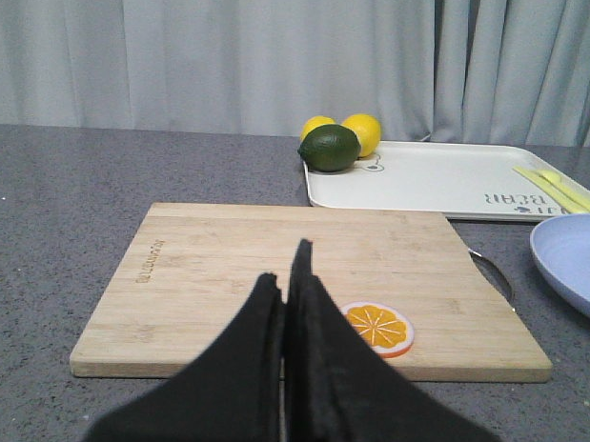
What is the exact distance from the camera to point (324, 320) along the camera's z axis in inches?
3.70

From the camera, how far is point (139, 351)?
0.323 metres

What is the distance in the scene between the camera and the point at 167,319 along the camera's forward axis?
13.89 inches

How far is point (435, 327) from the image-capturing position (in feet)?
1.190

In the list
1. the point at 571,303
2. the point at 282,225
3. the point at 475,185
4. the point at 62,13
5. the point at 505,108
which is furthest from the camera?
the point at 505,108

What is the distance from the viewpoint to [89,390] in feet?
1.023

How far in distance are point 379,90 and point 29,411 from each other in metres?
0.696

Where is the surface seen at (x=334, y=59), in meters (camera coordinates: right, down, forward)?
(0.065, -0.271, 0.775)

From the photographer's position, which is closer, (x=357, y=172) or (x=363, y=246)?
(x=363, y=246)

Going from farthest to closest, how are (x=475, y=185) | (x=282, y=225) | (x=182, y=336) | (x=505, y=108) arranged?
(x=505, y=108), (x=475, y=185), (x=282, y=225), (x=182, y=336)

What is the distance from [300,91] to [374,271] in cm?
46.4

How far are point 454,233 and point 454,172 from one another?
0.756 feet

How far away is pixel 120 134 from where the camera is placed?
0.788 m

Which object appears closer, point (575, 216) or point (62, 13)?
point (575, 216)

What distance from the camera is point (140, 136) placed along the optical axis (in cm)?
78.9

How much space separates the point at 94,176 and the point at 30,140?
20.1 cm

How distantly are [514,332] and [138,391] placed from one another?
0.275m

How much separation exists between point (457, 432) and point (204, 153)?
700mm

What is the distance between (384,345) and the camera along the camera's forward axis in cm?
33.4

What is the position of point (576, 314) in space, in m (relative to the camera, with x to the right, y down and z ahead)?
(0.244, 0.081, 0.414)

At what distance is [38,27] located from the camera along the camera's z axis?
728mm

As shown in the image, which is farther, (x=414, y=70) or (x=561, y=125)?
(x=561, y=125)

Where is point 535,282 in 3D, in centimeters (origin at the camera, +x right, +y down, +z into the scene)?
(23.1, 5.9, 45.6)
